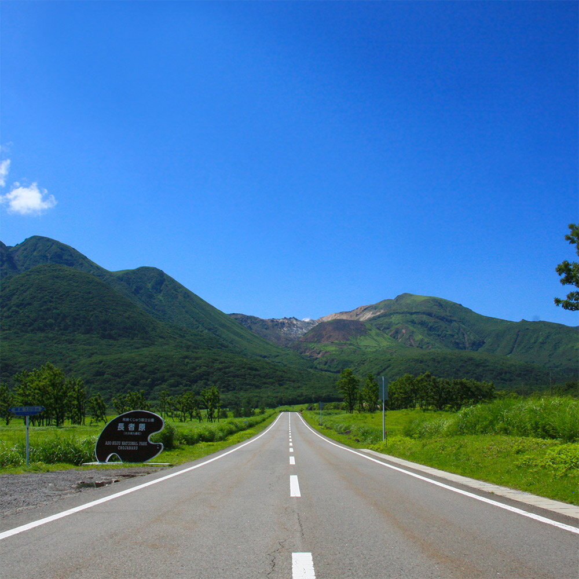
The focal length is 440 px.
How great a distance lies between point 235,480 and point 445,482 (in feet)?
16.8

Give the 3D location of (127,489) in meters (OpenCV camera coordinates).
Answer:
(-3.43, 4.22, 9.25)

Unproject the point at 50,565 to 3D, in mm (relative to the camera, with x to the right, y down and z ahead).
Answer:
(-2293, 2654, 4207)

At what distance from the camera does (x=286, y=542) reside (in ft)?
16.7

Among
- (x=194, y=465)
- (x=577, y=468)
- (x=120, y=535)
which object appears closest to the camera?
(x=120, y=535)

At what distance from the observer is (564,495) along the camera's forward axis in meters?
7.78

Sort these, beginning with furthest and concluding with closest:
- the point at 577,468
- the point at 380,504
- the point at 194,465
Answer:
the point at 194,465, the point at 577,468, the point at 380,504

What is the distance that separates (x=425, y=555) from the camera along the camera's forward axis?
4.61m

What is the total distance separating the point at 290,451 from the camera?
23.9m

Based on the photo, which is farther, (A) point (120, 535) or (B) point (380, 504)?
(B) point (380, 504)

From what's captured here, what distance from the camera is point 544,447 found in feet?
36.8

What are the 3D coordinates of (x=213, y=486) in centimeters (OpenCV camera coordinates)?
(-168, 439, 977)

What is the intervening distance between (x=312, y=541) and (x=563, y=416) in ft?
38.4

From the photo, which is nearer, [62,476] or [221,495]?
[221,495]

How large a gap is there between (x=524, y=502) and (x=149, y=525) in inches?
241

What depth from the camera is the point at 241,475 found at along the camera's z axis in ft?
40.3

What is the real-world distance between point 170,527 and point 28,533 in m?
1.69

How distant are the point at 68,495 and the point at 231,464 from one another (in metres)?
8.39

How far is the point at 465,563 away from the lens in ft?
14.4

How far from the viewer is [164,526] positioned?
229 inches

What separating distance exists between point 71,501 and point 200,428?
1110 inches

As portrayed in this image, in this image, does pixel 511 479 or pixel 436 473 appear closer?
pixel 511 479

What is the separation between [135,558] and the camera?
445 centimetres
